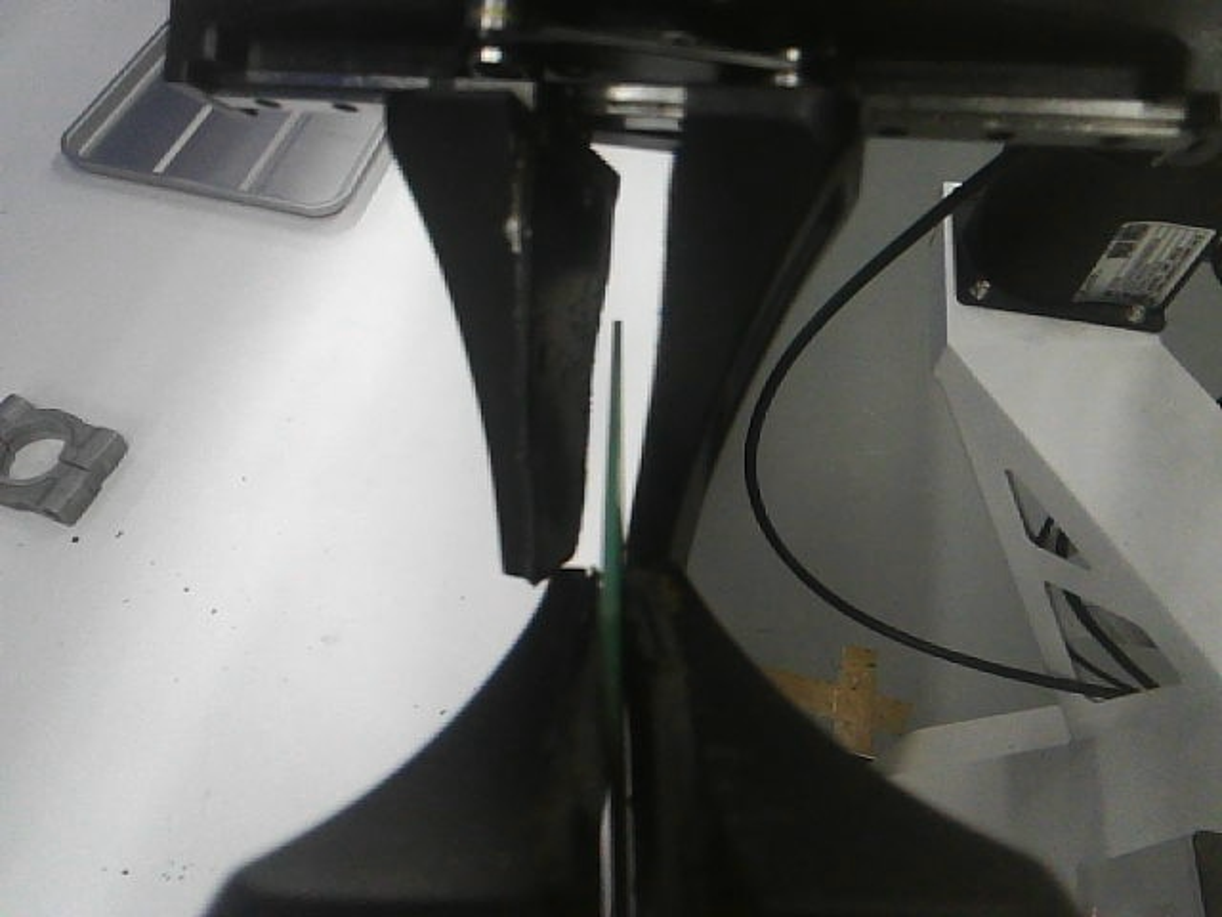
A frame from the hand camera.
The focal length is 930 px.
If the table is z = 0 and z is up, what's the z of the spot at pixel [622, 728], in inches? roughly 8.3 in
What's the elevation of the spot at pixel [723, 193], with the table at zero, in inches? roughly 9.4 in
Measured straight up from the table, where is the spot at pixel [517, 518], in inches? roughly 7.7 in
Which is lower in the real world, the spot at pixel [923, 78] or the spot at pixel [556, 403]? the spot at pixel [556, 403]
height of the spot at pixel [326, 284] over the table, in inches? roughly 0.0 in
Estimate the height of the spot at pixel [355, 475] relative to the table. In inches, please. roughly 0.0 in
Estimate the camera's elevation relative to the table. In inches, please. roughly 12.5 in
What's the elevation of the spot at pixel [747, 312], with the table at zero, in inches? roughly 8.9 in
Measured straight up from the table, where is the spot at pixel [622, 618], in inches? roughly 8.3 in
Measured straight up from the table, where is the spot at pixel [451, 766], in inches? roughly 9.4 in
